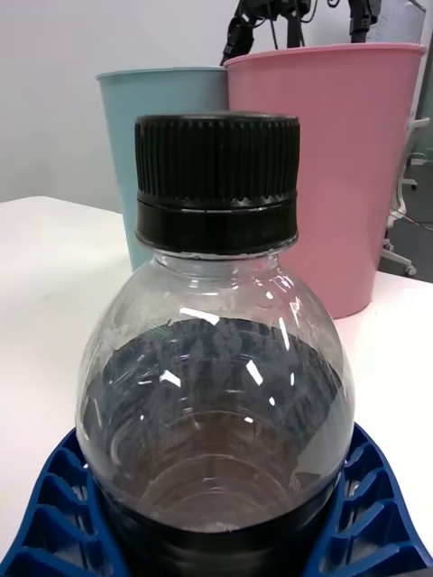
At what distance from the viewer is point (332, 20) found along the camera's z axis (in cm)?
278.9

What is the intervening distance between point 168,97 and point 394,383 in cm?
31.3

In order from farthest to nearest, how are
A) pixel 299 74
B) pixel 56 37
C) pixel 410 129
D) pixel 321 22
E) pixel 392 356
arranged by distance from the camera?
1. pixel 321 22
2. pixel 410 129
3. pixel 56 37
4. pixel 392 356
5. pixel 299 74

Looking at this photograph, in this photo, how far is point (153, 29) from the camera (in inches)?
63.02

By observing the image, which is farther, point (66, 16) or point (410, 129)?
point (410, 129)

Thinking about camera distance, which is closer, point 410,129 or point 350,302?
point 350,302

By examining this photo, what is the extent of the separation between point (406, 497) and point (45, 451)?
0.692 feet

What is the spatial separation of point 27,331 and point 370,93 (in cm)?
35.7

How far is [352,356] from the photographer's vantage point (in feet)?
0.96

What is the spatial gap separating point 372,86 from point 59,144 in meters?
1.46

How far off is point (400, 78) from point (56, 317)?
14.38 inches

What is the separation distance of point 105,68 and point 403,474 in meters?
1.75

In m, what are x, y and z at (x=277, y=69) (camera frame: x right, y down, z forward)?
(0.046, -0.159, 0.251)

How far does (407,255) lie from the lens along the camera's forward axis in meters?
2.56

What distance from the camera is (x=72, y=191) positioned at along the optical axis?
1524 millimetres

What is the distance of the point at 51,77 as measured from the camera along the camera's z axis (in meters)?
1.34

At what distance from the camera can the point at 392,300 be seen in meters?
0.37

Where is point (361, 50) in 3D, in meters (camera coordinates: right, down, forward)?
(0.099, -0.161, 0.233)

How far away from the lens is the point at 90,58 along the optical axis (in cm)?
142.4

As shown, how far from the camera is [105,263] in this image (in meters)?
0.49

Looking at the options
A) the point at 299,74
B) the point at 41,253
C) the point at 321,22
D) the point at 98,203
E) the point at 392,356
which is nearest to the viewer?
the point at 299,74

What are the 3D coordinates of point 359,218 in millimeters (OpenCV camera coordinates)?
(123, -61, 296)

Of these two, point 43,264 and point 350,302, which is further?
point 43,264
